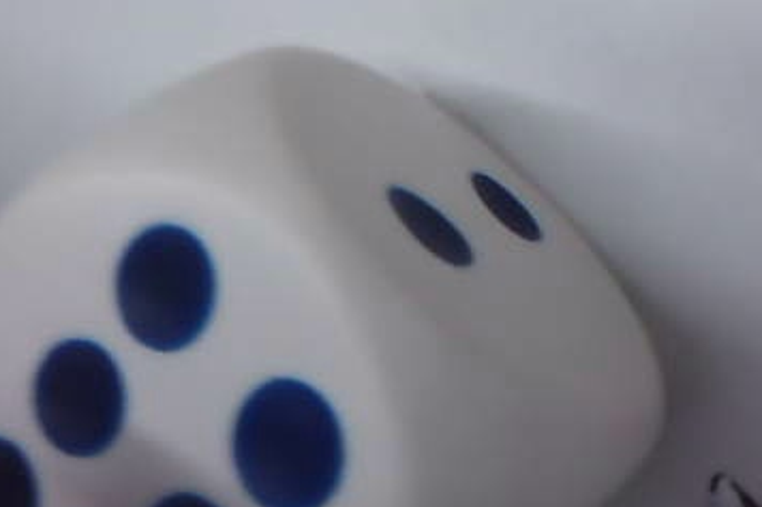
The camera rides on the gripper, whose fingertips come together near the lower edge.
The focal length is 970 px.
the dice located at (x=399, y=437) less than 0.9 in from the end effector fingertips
Yes
